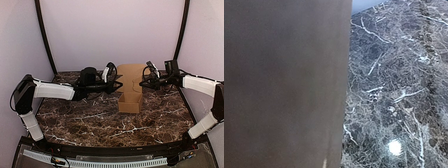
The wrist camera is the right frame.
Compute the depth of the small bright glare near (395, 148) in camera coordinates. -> About 32.8 cm
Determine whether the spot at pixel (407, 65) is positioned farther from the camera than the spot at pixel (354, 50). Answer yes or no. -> No
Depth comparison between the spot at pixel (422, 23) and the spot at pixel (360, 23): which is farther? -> The spot at pixel (360, 23)
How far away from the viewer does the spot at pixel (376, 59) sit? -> About 52.0 cm
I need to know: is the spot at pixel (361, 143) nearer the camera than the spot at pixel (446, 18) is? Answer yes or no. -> Yes
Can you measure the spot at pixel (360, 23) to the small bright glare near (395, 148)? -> About 48.3 cm
